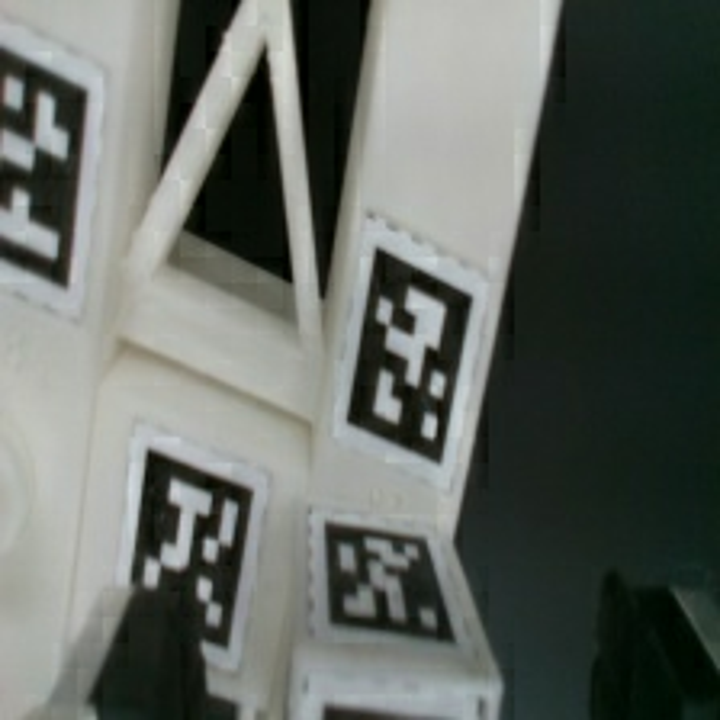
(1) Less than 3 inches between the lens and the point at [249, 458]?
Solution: No
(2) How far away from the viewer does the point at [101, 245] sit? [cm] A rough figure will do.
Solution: 9 centimeters
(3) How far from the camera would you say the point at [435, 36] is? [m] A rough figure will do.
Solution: 0.09 meters
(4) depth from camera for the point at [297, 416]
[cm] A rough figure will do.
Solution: 10 centimeters
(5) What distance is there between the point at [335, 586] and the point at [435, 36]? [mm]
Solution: 55 millimeters
